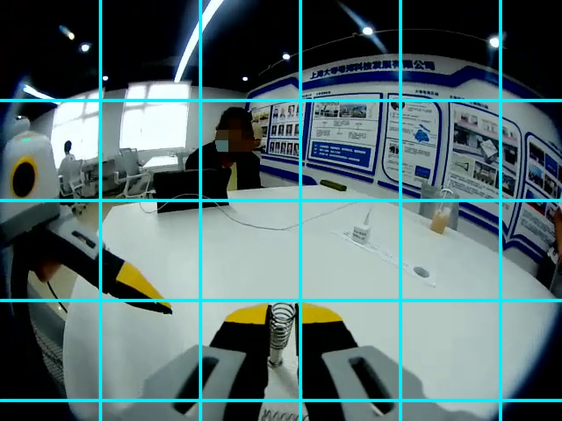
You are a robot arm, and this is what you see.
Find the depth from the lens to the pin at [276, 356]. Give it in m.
0.129
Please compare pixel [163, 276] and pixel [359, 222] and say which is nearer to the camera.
pixel [163, 276]
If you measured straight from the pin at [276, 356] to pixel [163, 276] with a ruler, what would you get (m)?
0.209
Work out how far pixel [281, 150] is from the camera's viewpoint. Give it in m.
3.381
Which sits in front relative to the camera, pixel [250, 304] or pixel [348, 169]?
pixel [250, 304]
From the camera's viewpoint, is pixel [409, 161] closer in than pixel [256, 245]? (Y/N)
N
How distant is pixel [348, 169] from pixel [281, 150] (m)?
1.527
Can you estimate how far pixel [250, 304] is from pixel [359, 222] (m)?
0.441
